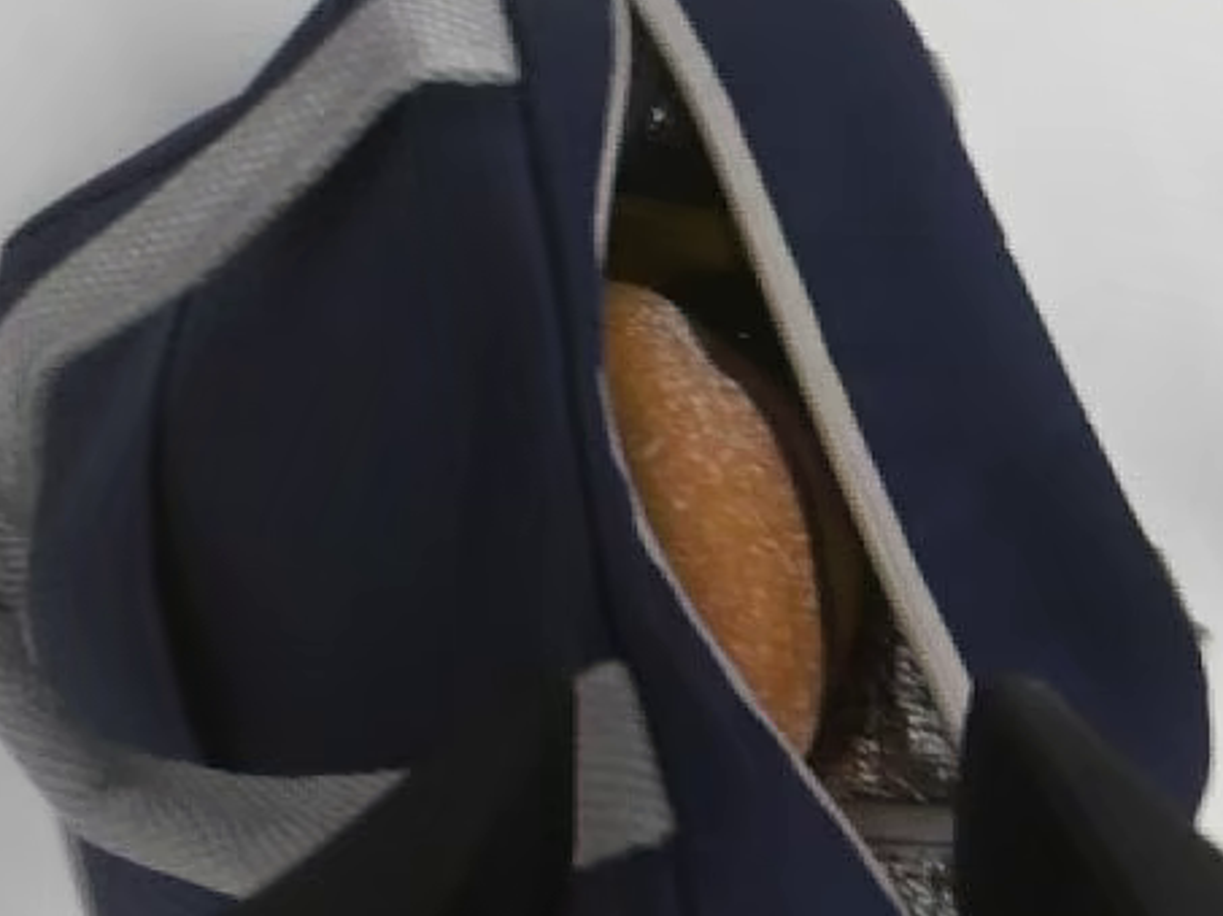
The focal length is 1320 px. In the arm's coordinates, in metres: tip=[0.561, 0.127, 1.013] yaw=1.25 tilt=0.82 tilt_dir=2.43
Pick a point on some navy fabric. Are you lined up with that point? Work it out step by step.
Navy fabric: at (1046, 576)
Going straight down, the gripper lands at: (655, 837)
Error right in the picture ~ 0.083 m
Error up in the picture ~ 0.051 m
Picture right, in the arm's axes = (cos(yaw), sin(yaw)) = (cos(1.25), sin(1.25)) = (0.315, 0.949)
Picture up, in the arm's axes = (-sin(yaw), cos(yaw)) = (-0.949, 0.315)
Move = error right * picture right + error up * picture up = 0.083 * (0.315, 0.949) + 0.051 * (-0.949, 0.315) = (-0.022, 0.095) m
New position = tip + move = (0.561, 0.127) + (-0.022, 0.095) = (0.539, 0.222) m
Length of the move = sqrt((-0.022)**2 + 0.095**2) = 0.098 m
Lined up (within 0.02 m)? 0.098 >= 0.02, so no
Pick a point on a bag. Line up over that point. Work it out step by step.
Bag: at (460, 852)
Going straight down, the gripper lands at: (655, 837)
Error right in the picture ~ -0.032 m
Error up in the picture ~ -0.008 m
Picture right, in the arm's axes = (cos(yaw), sin(yaw)) = (cos(1.25), sin(1.25)) = (0.315, 0.949)
Picture up, in the arm's axes = (-sin(yaw), cos(yaw)) = (-0.949, 0.315)
Move = error right * picture right + error up * picture up = -0.032 * (0.315, 0.949) + (-0.008) * (-0.949, 0.315) = (-0.002, -0.033) m
New position = tip + move = (0.561, 0.127) + (-0.002, -0.033) = (0.559, 0.094) m
Length of the move = sqrt((-0.002)**2 + (-0.033)**2) = 0.033 m
Already lined up (within 0.02 m)? 0.033 >= 0.02, so no
